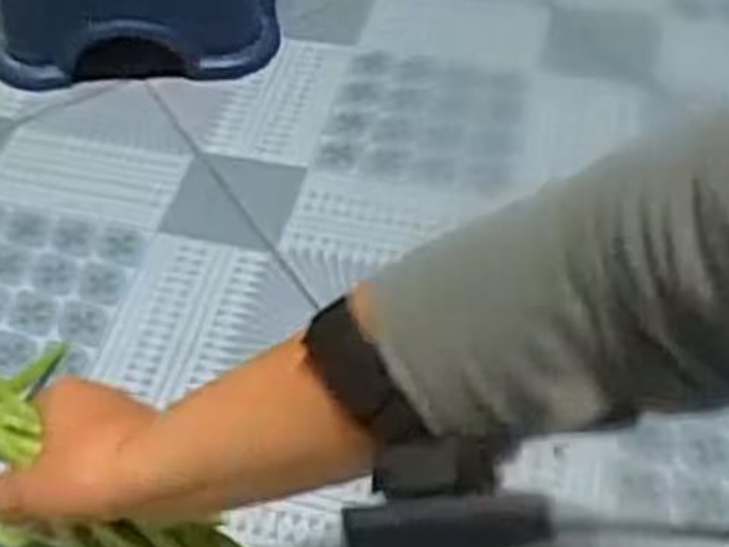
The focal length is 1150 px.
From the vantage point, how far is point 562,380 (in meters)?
0.37

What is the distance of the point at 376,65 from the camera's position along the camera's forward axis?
84.3 cm

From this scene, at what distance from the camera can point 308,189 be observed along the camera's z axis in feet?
2.50

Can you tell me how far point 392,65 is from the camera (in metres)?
0.84

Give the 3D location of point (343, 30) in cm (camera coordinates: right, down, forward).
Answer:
(-1.6, -18.2, 87.2)

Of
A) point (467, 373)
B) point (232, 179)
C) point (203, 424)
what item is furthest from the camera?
point (232, 179)

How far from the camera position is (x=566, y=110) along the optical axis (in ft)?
2.66

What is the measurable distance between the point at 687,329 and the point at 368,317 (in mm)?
105

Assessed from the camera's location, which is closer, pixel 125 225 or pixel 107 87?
pixel 125 225

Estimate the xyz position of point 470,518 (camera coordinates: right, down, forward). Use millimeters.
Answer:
(35, 83, 393)

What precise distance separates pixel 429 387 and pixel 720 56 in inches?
22.82

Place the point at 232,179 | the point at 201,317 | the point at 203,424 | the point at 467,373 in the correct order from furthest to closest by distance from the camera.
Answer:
1. the point at 232,179
2. the point at 201,317
3. the point at 203,424
4. the point at 467,373

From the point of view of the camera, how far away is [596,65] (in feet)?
2.79

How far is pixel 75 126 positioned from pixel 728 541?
1.646 ft

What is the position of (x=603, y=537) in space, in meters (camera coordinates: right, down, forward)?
(0.120, 0.134, 0.592)

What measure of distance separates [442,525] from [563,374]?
0.226ft

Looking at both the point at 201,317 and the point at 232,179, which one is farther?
the point at 232,179

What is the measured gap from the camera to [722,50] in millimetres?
880

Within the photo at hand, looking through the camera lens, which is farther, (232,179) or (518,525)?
(232,179)

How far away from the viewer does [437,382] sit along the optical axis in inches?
15.04

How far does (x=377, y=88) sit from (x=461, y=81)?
6.0 cm

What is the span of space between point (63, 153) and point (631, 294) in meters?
0.53

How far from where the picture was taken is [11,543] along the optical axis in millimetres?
577
